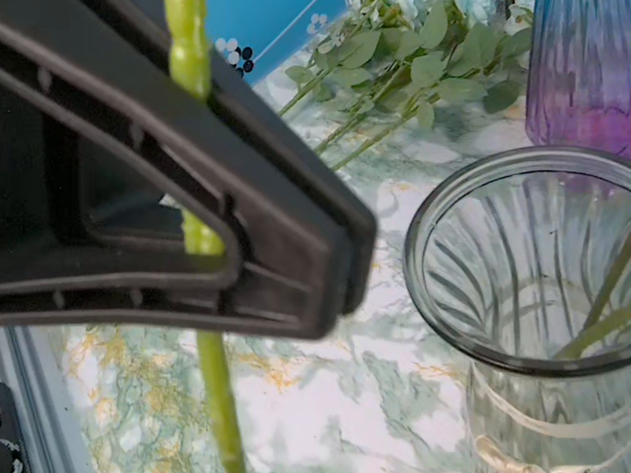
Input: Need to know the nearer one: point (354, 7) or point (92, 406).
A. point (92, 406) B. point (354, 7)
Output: A. point (92, 406)
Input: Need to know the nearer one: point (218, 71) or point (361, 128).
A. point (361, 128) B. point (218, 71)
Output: B. point (218, 71)
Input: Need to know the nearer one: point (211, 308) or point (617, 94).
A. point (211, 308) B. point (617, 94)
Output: A. point (211, 308)
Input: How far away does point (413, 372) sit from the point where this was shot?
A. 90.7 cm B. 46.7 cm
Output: B. 46.7 cm
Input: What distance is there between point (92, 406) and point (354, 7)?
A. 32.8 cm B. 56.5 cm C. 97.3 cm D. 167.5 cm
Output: B. 56.5 cm
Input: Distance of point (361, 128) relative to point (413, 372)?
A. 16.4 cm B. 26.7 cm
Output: B. 26.7 cm
